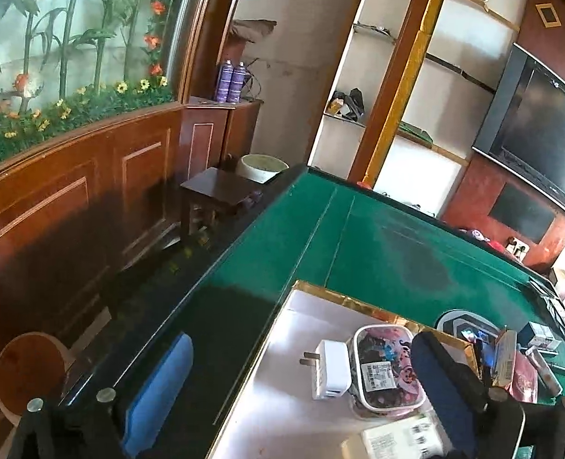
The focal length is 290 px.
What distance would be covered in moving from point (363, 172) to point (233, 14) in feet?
3.696

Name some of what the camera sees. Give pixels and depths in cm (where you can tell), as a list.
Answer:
- plant display [47, 79]
- silver tray [257, 430]: 19.0 cm
- dark stool [215, 191]: 109.5 cm
- TV [552, 135]
- green table [374, 243]: 49.3 cm
- white plug adapter [330, 371]: 21.6 cm

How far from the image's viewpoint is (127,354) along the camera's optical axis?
21.1 cm

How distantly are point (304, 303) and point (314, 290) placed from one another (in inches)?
0.70

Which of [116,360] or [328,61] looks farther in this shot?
[328,61]

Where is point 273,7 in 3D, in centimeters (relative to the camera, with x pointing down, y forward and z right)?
(-132.1, 133.3, -8.0)

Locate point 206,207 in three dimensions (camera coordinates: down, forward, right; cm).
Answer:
(-8.7, 108.1, -29.5)

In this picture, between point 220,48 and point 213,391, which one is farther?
point 220,48

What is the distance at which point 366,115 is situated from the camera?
4.707ft

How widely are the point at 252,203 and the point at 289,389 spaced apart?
326 millimetres

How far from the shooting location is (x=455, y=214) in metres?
1.561

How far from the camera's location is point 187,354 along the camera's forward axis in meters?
0.106

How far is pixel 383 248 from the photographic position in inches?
19.05

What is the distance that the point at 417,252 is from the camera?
505 millimetres

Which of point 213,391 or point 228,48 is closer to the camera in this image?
point 213,391

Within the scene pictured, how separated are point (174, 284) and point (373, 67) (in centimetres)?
151.4

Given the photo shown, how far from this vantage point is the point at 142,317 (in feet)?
0.814

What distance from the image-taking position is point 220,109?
1.287 m
